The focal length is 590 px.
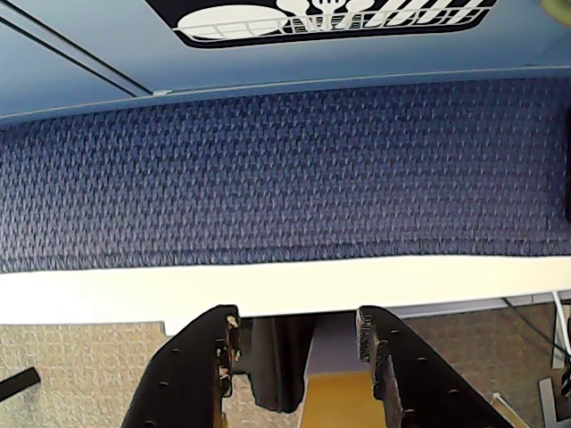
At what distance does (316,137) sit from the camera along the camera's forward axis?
0.212 meters

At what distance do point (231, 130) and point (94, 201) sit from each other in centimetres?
5.9

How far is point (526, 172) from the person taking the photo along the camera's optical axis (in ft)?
0.690

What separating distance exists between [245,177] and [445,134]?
0.074 meters

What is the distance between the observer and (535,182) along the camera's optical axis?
0.211 metres

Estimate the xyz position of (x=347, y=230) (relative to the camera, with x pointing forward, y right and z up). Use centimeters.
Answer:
(21.5, 1.5, -0.7)

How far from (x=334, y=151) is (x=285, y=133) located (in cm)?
1.9

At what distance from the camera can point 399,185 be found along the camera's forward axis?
0.697ft

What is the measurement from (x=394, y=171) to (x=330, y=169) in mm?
23

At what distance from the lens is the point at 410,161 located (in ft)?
0.694

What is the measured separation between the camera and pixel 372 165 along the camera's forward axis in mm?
212

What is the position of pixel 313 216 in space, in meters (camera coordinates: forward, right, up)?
(0.215, 0.003, -0.002)

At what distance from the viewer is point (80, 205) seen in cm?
21.7

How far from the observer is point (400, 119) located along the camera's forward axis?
0.211 metres

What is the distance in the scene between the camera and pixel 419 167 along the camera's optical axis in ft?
0.694

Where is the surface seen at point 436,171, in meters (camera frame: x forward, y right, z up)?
(0.211, 0.047, 0.014)

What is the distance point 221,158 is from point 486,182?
0.097 meters

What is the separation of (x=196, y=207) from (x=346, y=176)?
5.6 centimetres
